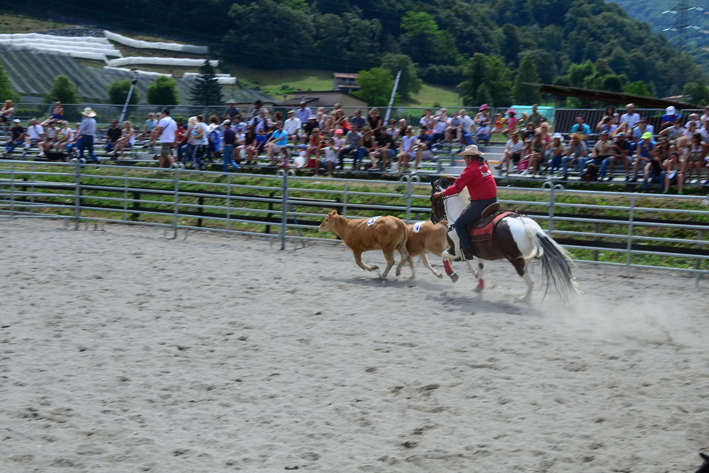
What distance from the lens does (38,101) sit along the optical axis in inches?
2977

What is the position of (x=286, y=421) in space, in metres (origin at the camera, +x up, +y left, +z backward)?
(-1.42, 0.52, -5.20)

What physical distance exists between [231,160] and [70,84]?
63.0 m

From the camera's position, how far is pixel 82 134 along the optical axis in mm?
19266

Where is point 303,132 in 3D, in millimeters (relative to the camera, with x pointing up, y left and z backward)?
(3083, 1517, -20109)

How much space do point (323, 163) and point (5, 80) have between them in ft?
224

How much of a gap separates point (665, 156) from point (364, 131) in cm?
740

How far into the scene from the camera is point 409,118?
2062 centimetres

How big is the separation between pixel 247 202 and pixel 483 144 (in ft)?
21.8

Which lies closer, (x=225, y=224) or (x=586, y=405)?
(x=586, y=405)

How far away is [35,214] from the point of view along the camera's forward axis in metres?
16.5

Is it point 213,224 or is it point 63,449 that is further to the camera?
point 213,224

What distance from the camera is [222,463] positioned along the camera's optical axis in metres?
4.56

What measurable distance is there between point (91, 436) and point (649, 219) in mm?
10530

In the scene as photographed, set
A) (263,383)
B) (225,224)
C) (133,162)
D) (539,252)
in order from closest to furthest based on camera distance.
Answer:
1. (263,383)
2. (539,252)
3. (225,224)
4. (133,162)

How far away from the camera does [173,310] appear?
8383 mm

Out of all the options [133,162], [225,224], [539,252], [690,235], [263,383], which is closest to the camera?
[263,383]

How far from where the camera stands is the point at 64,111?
27672mm

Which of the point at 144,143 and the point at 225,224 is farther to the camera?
the point at 144,143

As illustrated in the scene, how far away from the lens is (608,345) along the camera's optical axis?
712 centimetres

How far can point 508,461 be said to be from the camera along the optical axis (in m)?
4.60

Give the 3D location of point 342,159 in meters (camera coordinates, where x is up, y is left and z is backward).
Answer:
(2.06, 0.32, -18.14)

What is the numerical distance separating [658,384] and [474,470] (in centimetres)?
240
